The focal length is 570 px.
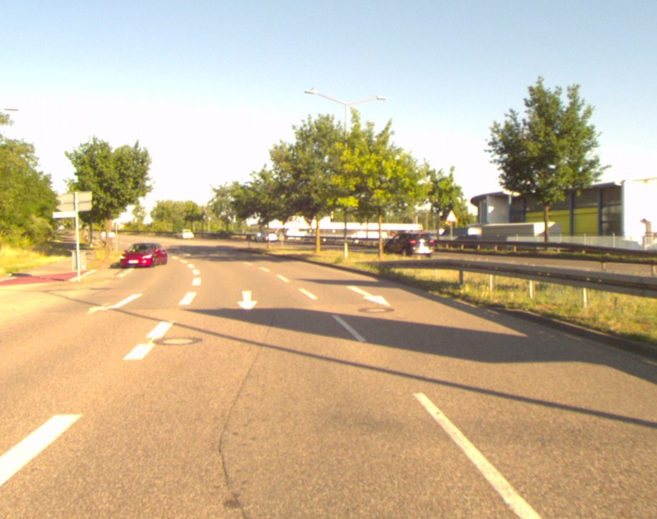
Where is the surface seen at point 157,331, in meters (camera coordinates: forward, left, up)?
(10.70, 3.28, -1.35)

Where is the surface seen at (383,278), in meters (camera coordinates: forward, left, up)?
(20.48, -1.87, -0.65)

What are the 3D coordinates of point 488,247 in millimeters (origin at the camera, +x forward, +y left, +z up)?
(38251, -10373, 782)

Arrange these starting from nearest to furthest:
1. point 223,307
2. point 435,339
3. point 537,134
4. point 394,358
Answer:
point 394,358 → point 435,339 → point 223,307 → point 537,134

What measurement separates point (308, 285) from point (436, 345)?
35.8ft

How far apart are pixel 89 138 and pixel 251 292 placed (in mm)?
25566

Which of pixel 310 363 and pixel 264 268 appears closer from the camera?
pixel 310 363

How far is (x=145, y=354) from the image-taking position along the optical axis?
342 inches

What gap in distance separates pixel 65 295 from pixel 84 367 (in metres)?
10.3

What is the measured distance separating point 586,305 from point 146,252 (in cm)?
2628

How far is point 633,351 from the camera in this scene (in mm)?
7739

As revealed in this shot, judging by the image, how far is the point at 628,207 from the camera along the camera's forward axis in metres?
46.5

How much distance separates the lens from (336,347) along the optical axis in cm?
899

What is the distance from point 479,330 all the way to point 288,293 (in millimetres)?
7848

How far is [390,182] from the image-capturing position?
30370mm

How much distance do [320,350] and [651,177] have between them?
50209 mm

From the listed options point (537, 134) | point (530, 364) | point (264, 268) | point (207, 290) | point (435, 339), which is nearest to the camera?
point (530, 364)

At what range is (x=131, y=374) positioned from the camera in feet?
24.3

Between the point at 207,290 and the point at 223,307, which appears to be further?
the point at 207,290

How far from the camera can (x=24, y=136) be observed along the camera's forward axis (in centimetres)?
4281

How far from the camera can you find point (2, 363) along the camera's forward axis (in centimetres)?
803

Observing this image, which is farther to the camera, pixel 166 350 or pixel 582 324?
pixel 582 324

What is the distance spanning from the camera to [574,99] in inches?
1254
